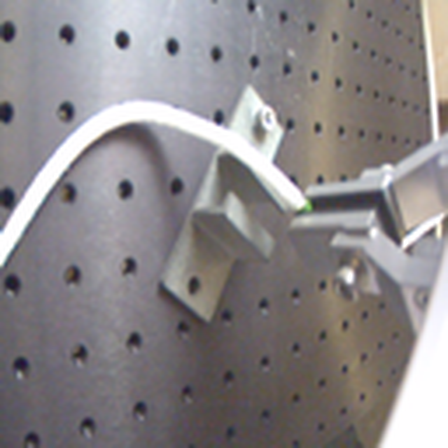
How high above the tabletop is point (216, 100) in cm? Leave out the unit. 0.0
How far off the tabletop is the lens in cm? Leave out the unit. 14.9
